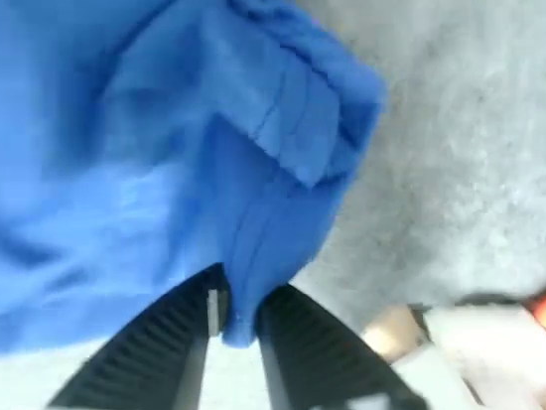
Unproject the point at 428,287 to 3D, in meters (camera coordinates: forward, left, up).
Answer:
(0.216, -0.074, -0.039)

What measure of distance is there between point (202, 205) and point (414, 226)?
0.097 m

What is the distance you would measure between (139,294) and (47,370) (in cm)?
8.2

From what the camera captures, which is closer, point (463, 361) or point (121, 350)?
point (121, 350)

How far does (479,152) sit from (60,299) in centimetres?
17.4

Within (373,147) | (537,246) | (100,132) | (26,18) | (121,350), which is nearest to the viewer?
(121,350)

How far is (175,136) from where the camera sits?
0.146m

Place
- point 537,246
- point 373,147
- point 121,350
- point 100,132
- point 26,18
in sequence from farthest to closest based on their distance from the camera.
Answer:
point 537,246
point 373,147
point 100,132
point 26,18
point 121,350

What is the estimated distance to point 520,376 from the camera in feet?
0.778

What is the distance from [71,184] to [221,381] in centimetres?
13.7

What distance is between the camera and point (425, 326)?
22.9cm

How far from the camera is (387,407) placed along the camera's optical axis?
0.250ft

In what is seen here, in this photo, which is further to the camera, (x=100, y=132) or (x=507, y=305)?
(x=507, y=305)

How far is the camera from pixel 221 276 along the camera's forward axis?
0.128 metres

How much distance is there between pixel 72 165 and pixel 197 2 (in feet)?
0.211

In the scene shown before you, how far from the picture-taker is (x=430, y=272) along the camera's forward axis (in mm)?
212

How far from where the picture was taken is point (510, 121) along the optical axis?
0.177 meters

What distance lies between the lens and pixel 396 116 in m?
0.168

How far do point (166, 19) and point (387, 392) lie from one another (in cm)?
11.2

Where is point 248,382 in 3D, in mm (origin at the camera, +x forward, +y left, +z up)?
(236, 13, -93)

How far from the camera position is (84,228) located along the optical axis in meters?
0.157

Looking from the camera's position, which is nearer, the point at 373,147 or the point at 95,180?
the point at 95,180

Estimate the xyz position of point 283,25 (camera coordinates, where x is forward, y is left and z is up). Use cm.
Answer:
(13.3, -0.3, 5.3)
